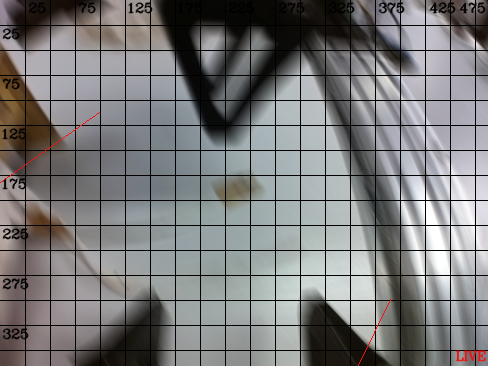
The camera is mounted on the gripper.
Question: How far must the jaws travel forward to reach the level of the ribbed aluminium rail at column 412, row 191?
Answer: The forward offset of the ribbed aluminium rail at column 412, row 191 from the gripper's fingertips along the approach axis is 9.8cm.

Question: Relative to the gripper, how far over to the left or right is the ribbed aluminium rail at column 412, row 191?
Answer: For the fingers to line up with the ribbed aluminium rail at column 412, row 191, the hand should shift 14.5cm right.

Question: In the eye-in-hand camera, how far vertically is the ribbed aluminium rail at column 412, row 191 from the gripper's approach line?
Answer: For the arm to point straight at the ribbed aluminium rail at column 412, row 191, its up/down shift in the gripper's own frame is 0.1cm up.

